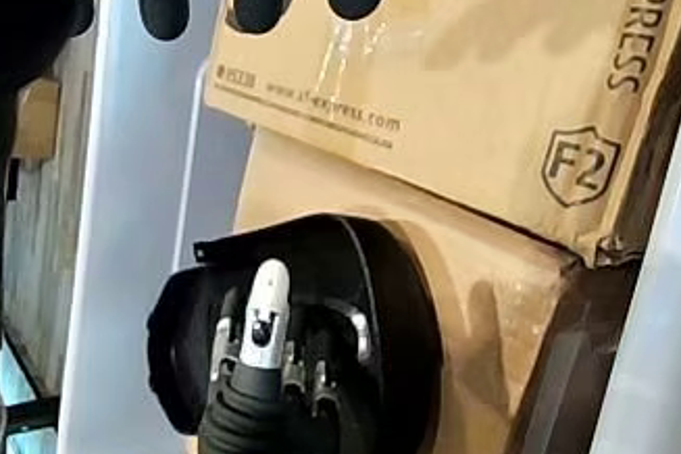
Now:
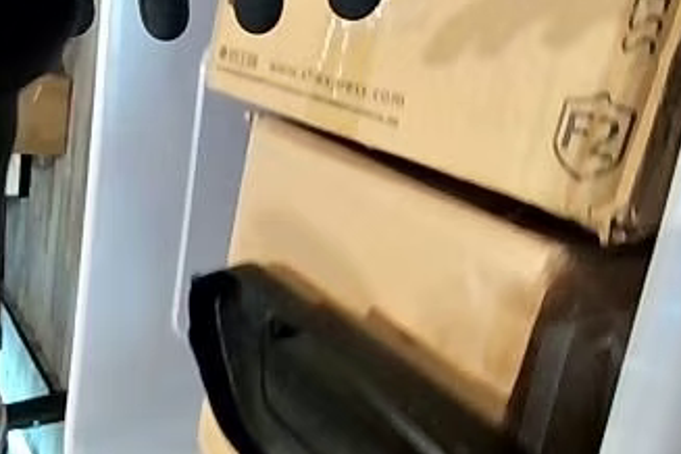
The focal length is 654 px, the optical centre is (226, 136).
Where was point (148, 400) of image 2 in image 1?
[141, 409]
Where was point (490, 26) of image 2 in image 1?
[483, 57]
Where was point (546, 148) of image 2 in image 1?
[535, 177]
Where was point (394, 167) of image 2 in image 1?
[387, 186]
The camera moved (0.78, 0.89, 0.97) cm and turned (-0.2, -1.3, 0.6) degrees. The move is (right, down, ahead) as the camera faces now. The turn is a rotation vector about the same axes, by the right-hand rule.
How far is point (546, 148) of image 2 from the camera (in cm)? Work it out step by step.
Same point in image 1: (535, 177)
Lens distortion: small
Corrected for the turn = (535, 177) rotated by (0.2, 1.3, -0.6) degrees = (554, 172)
Shift in y = 172 - 148 = 24 px
Pixels from centre = 172 - 136 = 36 px
Depth = (focal length * move down - pixels from centre * move ahead) / shift = (654 * 0.89 - 36 * 0.97) / 24 = (582.06 - 34.92) / 24 = 547.14 / 24 = 22.8 cm
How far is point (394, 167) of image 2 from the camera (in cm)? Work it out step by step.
Same point in image 1: (387, 186)
Lens distortion: small
Corrected for the turn = (387, 186) rotated by (0.2, 1.3, -0.6) degrees = (403, 182)
Shift in y = 182 - 167 = 15 px
Pixels from centre = 182 - 136 = 46 px
Depth = (focal length * move down - pixels from centre * move ahead) / shift = (654 * 0.89 - 46 * 0.97) / 15 = (582.06 - 44.62) / 15 = 537.44 / 15 = 35.8 cm
